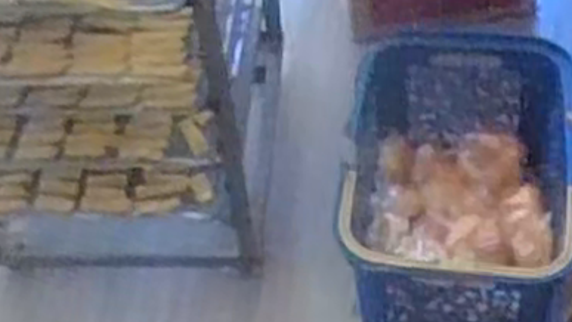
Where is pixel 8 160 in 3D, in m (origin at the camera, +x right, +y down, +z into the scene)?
(-0.334, -0.001, 1.308)

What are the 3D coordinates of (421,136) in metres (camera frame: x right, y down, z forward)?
(0.199, -0.036, 1.575)

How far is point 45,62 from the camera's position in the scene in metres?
1.195

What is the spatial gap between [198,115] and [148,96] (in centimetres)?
7.2

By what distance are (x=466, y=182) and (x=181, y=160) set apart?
42.4cm

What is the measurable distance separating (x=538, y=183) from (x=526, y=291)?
11.13 inches

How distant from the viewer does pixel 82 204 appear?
4.403ft

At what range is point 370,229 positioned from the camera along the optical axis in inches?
57.06

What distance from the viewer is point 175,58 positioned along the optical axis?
1192mm

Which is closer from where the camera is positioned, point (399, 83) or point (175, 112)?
point (175, 112)

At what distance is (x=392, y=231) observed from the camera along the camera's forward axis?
1.443m

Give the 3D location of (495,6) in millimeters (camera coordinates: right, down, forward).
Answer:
(366, -269, 1866)

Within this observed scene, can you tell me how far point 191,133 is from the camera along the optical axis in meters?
1.288

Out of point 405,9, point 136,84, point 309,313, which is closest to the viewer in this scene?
point 136,84

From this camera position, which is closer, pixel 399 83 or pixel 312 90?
pixel 399 83

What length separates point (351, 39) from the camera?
1.840m

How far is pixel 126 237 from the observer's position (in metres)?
1.466

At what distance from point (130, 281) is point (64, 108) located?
32.6 cm

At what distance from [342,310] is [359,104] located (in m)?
0.294

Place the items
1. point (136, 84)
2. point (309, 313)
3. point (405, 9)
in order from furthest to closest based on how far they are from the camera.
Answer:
point (405, 9), point (309, 313), point (136, 84)

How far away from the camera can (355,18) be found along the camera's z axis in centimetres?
181.1

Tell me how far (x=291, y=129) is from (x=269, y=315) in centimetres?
43.0
